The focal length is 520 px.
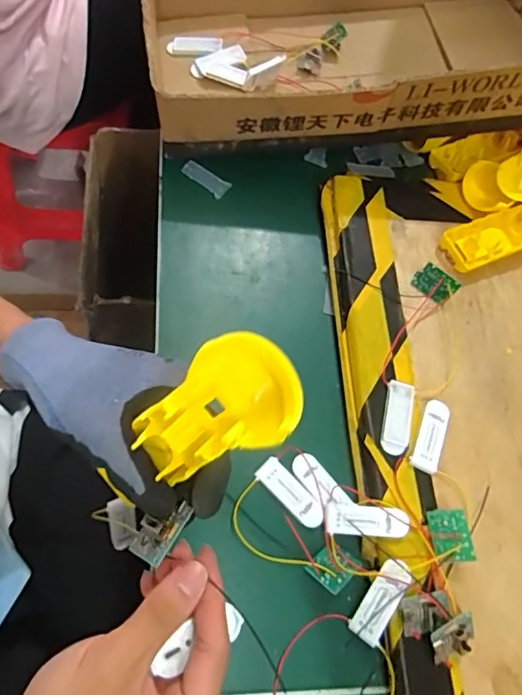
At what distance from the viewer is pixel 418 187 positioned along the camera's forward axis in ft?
1.74

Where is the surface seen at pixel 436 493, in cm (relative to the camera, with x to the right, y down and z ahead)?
(13.1, 11.1, 41.8)

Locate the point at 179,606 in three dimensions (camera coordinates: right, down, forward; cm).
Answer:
(-4.1, 12.3, 25.0)

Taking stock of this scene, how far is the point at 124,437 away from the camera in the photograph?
27.4cm

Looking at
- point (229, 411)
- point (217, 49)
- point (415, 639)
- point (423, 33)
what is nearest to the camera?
point (229, 411)

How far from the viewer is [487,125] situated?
51.2 cm

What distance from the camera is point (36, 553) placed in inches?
16.47

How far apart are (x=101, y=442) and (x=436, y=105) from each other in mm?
412

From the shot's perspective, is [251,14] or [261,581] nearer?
[261,581]

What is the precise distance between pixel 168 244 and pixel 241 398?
259 millimetres

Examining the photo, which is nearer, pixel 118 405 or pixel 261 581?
pixel 118 405

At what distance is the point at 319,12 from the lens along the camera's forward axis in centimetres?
58.5

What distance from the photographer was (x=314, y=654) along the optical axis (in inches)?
14.38

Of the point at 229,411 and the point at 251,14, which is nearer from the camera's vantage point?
the point at 229,411

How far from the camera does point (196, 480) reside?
28.4 centimetres

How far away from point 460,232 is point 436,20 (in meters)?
0.27

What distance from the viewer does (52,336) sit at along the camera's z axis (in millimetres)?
301

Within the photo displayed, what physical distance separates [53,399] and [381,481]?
0.825ft

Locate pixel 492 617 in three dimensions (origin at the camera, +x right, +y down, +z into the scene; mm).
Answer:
(159, 188, 388)

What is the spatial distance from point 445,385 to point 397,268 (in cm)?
11.4

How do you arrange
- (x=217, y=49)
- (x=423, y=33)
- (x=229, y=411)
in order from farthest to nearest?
1. (x=423, y=33)
2. (x=217, y=49)
3. (x=229, y=411)

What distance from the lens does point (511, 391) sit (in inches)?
18.25

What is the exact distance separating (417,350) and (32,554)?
0.36m
